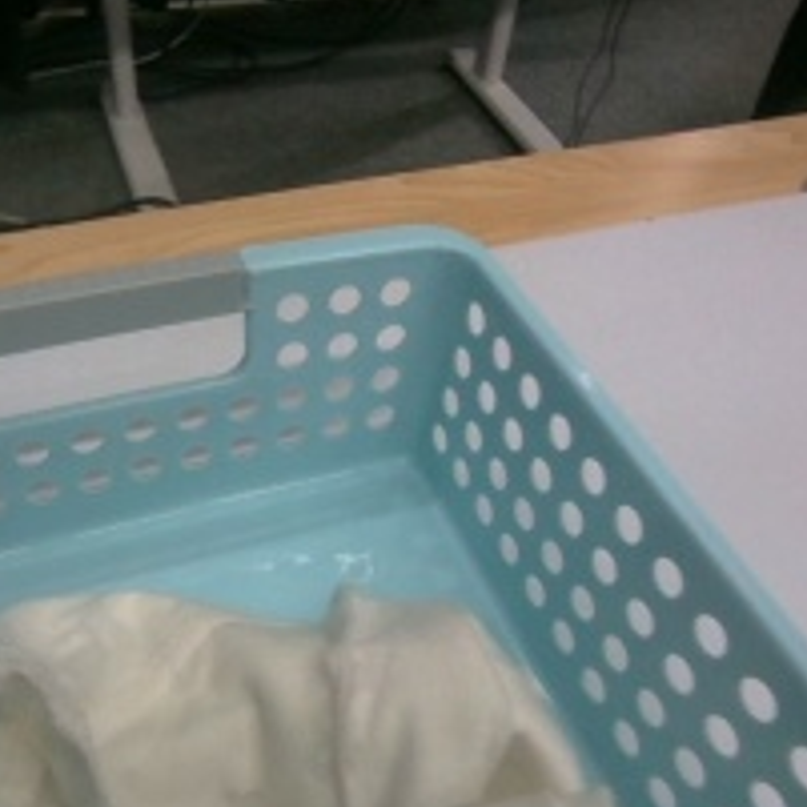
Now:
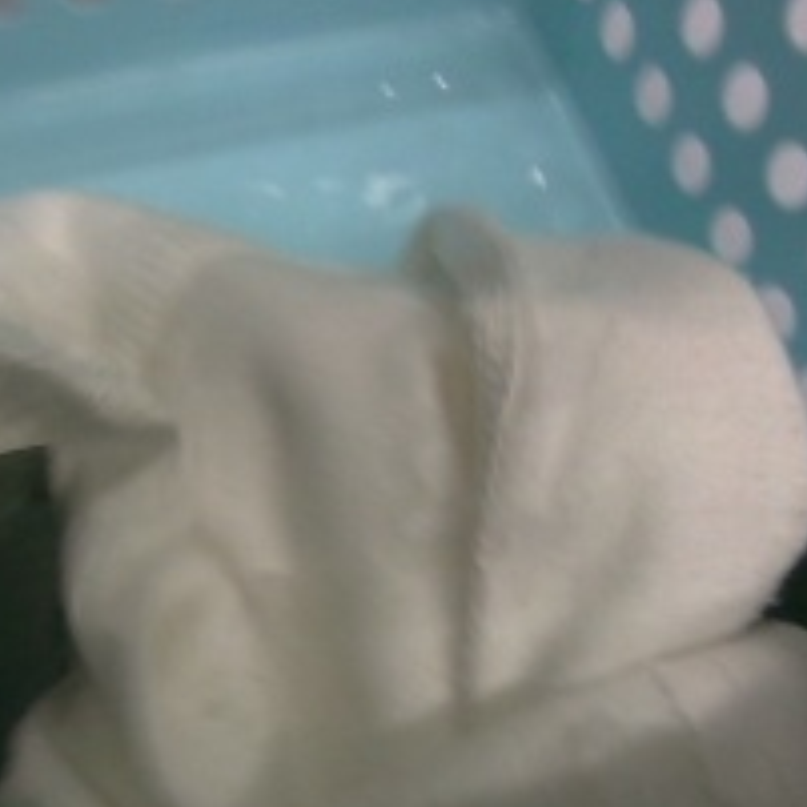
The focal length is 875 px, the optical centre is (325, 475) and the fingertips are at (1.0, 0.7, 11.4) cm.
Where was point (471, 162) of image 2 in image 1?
[387, 549]
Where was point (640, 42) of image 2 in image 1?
[473, 481]
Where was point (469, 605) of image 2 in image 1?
[342, 796]
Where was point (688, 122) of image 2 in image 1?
[503, 527]
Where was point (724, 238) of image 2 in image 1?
[533, 592]
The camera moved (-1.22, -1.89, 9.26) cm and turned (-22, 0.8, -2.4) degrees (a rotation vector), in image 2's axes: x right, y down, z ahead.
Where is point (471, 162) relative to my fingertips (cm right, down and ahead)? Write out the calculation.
Same point in image 1: (387, 549)
Lens distortion: small
Without the rotation = (387, 549) rotated by (22, -0.8, 2.4) degrees = (381, 207)
Disparity in x = 381 - 471 = -90 px
Pixels from centre = 381 - 325 = 56 px
Depth = (focal length · move right - pixels from centre · move ahead) / disparity = (875 · (-1.22) - 56 · 9.26) / (-90) = (-1067.5 - 518.56) / (-90) = -1586.06 / (-90) = 17.6 cm
Right of the camera = (x - centre x) · depth / focal length = (471 - 325) · 17.6 / 875 = 2.9 cm
Down from the camera = (y - centre y) · depth / focal length = (162 - 475) · 17.6 / 875 = -6.3 cm
Offset = (right, down, depth) - fingertips = (2.9, -6.3, 17.6) - (1.0, 0.7, 11.4) = (1.9, -7.0, 6.2) cm
Would closing now pinch that exact spot? no
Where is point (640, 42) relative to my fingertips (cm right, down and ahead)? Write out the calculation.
Same point in image 1: (473, 481)
Lens distortion: small
Without the rotation = (473, 481) rotated by (22, -0.8, 2.4) degrees = (478, 136)
Disparity in x = 478 - 640 = -162 px
Pixels from centre = 478 - 325 = 153 px
Depth = (focal length · move right - pixels from centre · move ahead) / disparity = (875 · (-1.22) - 153 · 9.26) / (-162) = (-1067.5 - 1416.78) / (-162) = -2484.28 / (-162) = 15.3 cm
Right of the camera = (x - centre x) · depth / focal length = (640 - 325) · 15.3 / 875 = 5.5 cm
Down from the camera = (y - centre y) · depth / focal length = (42 - 475) · 15.3 / 875 = -7.6 cm
Offset = (right, down, depth) - fingertips = (5.5, -7.6, 15.3) - (1.0, 0.7, 11.4) = (4.5, -8.3, 3.9) cm
Would closing now pinch that exact spot? no
